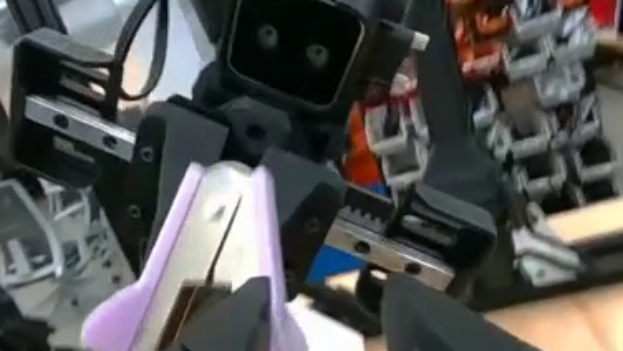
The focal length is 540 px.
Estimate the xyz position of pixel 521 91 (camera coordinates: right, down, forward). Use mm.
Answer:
(791, -315, 2115)

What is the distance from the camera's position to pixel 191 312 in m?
0.129

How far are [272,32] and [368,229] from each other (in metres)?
0.078

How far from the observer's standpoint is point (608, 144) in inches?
83.24

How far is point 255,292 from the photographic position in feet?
0.305

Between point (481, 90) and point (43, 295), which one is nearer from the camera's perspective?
point (481, 90)

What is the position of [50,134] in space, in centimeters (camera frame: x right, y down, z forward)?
(-10.1, -1.6, 20.1)

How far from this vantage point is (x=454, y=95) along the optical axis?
0.536 metres

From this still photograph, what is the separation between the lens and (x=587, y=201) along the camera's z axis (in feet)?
7.054

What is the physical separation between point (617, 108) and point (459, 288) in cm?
373.0

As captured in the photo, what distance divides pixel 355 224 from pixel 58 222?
356.4 centimetres

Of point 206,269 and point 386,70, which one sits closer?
point 206,269

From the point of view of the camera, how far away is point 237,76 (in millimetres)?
194

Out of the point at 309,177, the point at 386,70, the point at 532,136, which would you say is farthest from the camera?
the point at 532,136

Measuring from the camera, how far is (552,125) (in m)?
2.099

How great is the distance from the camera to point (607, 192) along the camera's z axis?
2.129 meters

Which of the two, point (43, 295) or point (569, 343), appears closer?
point (569, 343)

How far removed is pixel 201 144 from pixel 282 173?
2.8cm

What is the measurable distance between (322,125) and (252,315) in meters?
0.124

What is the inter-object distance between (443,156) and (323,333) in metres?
0.213

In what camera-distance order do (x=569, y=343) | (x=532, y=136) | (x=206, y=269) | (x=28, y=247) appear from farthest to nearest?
1. (x=28, y=247)
2. (x=532, y=136)
3. (x=569, y=343)
4. (x=206, y=269)

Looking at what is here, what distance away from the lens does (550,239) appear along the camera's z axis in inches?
23.16

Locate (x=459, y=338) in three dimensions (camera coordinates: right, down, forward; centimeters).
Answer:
(2.1, 2.3, 7.6)
